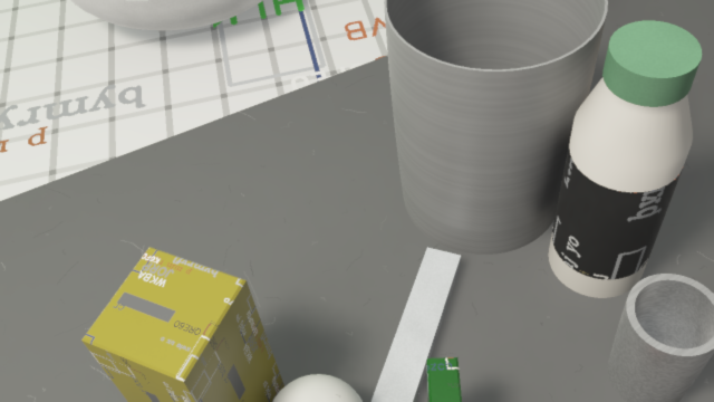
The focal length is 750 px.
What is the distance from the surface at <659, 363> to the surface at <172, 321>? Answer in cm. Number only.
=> 17.3
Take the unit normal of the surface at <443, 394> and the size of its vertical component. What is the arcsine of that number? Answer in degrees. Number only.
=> 90
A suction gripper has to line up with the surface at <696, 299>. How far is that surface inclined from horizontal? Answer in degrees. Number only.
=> 89
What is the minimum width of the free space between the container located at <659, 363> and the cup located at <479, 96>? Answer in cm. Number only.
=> 6.0
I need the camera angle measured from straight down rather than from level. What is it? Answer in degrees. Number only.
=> 39
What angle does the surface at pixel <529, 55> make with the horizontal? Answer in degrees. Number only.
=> 89
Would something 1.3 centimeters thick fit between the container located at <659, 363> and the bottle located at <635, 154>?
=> yep
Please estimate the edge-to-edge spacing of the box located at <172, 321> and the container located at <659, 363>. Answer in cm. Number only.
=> 13.3
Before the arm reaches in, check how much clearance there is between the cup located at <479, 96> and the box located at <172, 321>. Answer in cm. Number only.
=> 10.0
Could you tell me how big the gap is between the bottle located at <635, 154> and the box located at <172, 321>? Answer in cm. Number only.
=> 13.3
